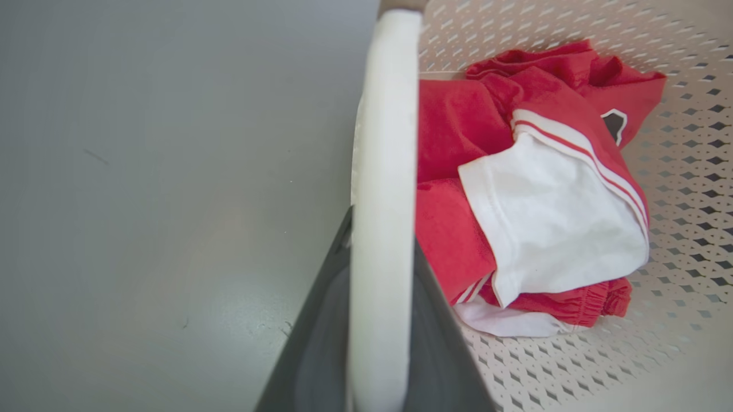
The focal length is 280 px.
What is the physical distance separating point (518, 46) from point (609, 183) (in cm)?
10.8

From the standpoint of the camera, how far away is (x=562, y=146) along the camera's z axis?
145 mm

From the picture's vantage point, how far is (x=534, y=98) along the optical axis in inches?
6.39

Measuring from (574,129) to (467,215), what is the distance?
0.076 metres

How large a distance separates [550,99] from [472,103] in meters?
0.044

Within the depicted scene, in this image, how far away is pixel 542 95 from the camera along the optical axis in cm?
16.1

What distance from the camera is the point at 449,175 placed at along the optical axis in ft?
0.548

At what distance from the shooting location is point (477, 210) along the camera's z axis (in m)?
0.154

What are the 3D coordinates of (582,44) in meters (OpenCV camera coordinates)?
(0.146, -0.102, 0.180)

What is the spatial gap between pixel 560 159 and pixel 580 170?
14mm

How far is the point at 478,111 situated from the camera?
16.4 cm

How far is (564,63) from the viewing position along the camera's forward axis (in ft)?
0.570

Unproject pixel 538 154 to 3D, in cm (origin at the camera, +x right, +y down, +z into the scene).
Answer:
(9.4, -2.3, 15.0)

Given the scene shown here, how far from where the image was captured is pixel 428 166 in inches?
6.59

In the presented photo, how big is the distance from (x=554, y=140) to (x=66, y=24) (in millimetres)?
357

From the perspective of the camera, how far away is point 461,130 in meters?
0.164

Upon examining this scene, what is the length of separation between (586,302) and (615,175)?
3.50 inches

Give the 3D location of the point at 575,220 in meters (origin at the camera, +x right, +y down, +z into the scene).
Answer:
(0.123, 0.014, 0.161)
